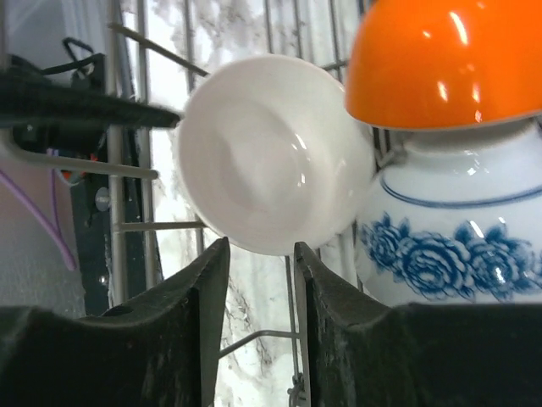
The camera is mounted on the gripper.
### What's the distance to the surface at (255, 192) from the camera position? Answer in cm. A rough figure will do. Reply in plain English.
The surface at (255, 192) appears at a camera distance of 22cm.

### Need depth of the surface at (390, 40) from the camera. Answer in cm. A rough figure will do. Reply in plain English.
In this image, the depth of the surface at (390, 40) is roughly 14cm.

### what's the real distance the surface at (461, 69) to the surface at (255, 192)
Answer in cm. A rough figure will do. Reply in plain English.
The vector from the surface at (461, 69) to the surface at (255, 192) has a length of 13cm.

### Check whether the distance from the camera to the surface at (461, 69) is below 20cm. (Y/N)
Y

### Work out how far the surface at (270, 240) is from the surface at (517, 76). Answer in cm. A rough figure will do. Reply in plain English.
The vector from the surface at (270, 240) to the surface at (517, 76) has a length of 14cm.

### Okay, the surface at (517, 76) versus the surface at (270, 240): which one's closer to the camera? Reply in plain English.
Of the surface at (517, 76) and the surface at (270, 240), the shallower in depth is the surface at (517, 76).

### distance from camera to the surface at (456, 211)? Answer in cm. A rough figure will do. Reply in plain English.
From the viewpoint of this photo, the surface at (456, 211) is 12cm away.

